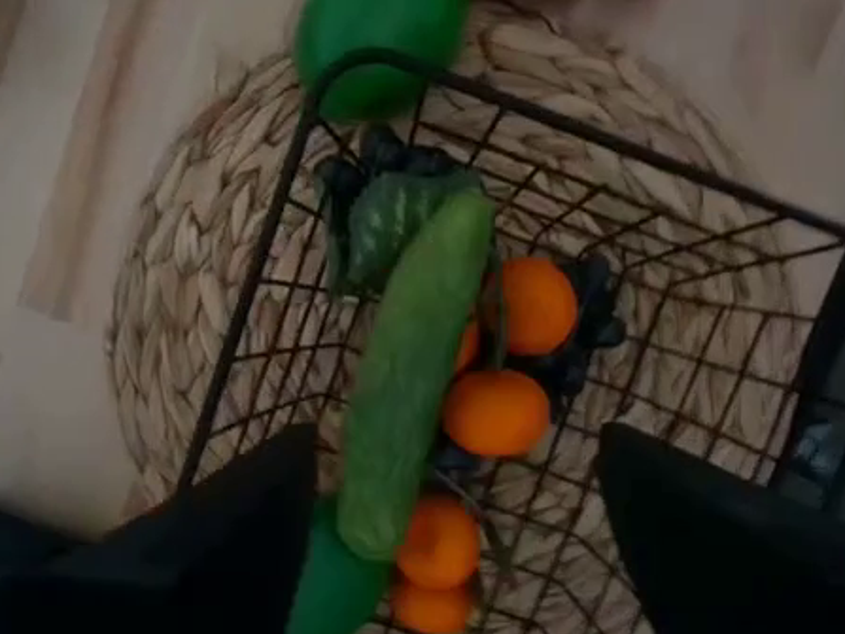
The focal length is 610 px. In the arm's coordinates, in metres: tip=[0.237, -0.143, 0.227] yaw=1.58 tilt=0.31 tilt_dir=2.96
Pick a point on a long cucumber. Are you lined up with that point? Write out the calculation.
Long cucumber: at (409, 369)
Where the gripper would land: (420, 385)
Offset right in the image ~ -0.004 m
Offset up in the image ~ 0.006 m
Image right, in the arm's axes = (cos(yaw), sin(yaw)) = (cos(1.58), sin(1.58)) = (-0.009, 1.000)
Image up, in the arm's axes = (-sin(yaw), cos(yaw)) = (-1.000, -0.009)
Move = offset right * image right + offset up * image up = -0.004 * (-0.009, 1.000) + 0.006 * (-1.000, -0.009) = (-0.006, -0.004) m
Goal = tip + move = (0.237, -0.143) + (-0.006, -0.004) = (0.231, -0.147) m
Length of the move = sqrt((-0.006)**2 + (-0.004)**2) = 0.007 m
Lined up (within 0.02 m)? 0.007 < 0.02, so yes
